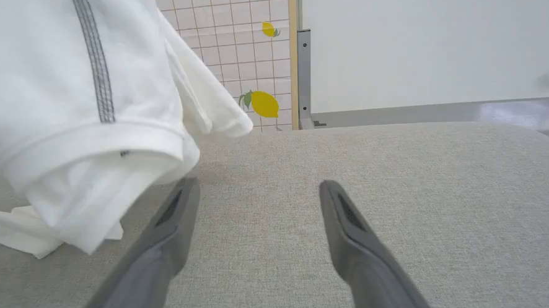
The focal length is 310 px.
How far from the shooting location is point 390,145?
382mm

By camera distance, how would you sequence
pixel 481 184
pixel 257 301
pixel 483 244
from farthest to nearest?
pixel 481 184, pixel 483 244, pixel 257 301

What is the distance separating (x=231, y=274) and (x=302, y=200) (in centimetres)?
9.9

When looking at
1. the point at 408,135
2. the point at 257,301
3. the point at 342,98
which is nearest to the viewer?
the point at 257,301

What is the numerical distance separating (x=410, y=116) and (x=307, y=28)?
49.6cm

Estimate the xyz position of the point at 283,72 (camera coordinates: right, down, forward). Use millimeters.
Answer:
(26, -232, 880)

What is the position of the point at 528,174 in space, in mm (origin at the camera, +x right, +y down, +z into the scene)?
(255, 21, 320)

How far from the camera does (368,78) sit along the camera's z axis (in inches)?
42.59

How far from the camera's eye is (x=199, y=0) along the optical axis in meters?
0.779

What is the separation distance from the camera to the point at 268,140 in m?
0.415

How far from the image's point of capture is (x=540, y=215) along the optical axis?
26.9 cm

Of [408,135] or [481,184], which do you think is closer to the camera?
[481,184]

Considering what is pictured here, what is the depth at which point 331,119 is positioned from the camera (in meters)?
1.160

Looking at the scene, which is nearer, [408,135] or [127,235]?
[127,235]

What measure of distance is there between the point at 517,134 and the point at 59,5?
485 millimetres

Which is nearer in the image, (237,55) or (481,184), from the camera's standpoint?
(481,184)

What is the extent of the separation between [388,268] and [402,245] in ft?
0.613

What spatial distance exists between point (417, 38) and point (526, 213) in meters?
0.886

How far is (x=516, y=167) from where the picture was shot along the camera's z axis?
0.333 m

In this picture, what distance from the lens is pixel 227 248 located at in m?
0.246

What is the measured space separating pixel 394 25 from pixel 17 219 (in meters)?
1.062

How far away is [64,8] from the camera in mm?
150

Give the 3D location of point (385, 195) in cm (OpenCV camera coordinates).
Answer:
(10.4, 3.9, 29.4)
